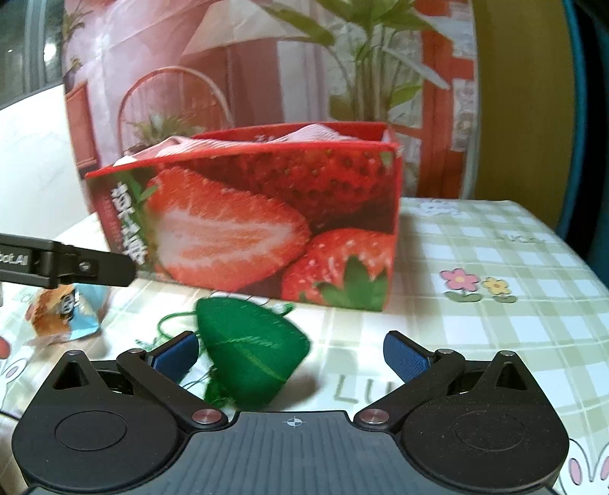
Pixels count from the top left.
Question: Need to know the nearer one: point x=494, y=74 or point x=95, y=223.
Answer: point x=494, y=74

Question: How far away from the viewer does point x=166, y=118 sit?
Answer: 57.5 cm

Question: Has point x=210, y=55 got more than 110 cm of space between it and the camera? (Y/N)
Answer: N

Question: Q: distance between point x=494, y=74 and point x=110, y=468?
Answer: 66.5 cm

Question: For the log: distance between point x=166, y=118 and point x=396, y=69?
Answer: 52.8 cm

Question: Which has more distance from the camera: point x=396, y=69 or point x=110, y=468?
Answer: point x=396, y=69

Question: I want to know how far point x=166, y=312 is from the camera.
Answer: 24.1 cm

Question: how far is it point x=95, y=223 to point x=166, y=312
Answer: 40.8 cm

